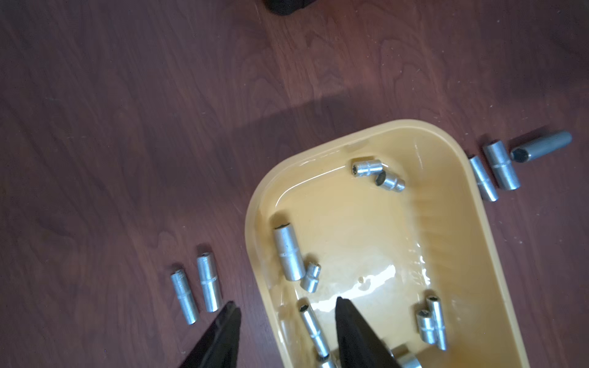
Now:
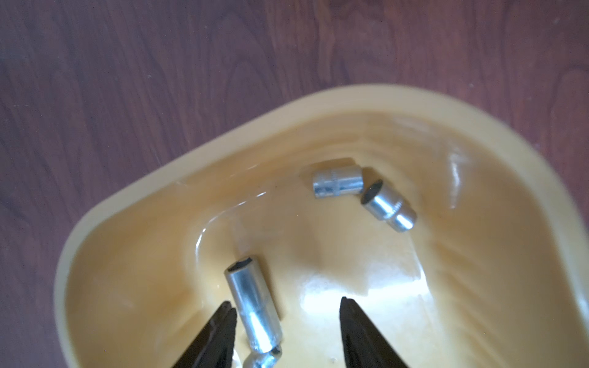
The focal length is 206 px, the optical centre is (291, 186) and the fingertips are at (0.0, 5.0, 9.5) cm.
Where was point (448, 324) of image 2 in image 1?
[422, 246]
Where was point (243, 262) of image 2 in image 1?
[285, 224]
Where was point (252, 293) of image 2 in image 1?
[291, 241]
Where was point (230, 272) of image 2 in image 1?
[277, 229]
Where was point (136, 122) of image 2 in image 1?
[192, 144]
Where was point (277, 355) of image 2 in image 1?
[316, 278]
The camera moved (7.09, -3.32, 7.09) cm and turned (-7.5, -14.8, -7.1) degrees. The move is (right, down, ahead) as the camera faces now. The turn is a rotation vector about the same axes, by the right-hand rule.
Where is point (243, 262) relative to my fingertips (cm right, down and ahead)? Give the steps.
Match in image 1: (285, 224)
Lens distortion: small
Without the rotation = (285, 224) rotated by (7.5, 14.8, 7.1) degrees = (336, 199)
Parallax in x = 336 - 243 = 93 px
Pixels from centre = 336 - 291 = 45 px
Depth = (focal length · move right - pixels from centre · move ahead) / parallax = (206 · 7.09 - 45 · 7.09) / 93 = (1460.54 - 319.05) / 93 = 1141.49 / 93 = 12.3 cm
Right of the camera ≈ -2.9 cm
Down from the camera ≈ 4.2 cm
Offset = (right, down, depth) - fingertips = (-2.9, 4.2, 12.3) - (0.0, 5.0, 9.5) = (-2.9, -0.8, 2.8) cm
Between the fingers? no
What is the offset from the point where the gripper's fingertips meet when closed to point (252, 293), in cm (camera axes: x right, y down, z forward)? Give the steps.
Match in image 1: (291, 241)
Lens distortion: small
Without the rotation = (291, 241) rotated by (7.5, 14.8, 7.1) degrees = (339, 217)
Parallax in x = 339 - 252 = 87 px
Pixels from centre = 339 - 291 = 48 px
Depth = (focal length · move right - pixels from centre · move ahead) / parallax = (206 · 7.09 - 48 · 7.09) / 87 = (1460.54 - 340.32) / 87 = 1120.22 / 87 = 12.9 cm
Right of the camera ≈ -2.5 cm
Down from the camera ≈ 6.2 cm
Offset = (right, down, depth) - fingertips = (-2.5, 6.2, 12.9) - (0.0, 5.0, 9.5) = (-2.5, 1.2, 3.4) cm
Between the fingers? no
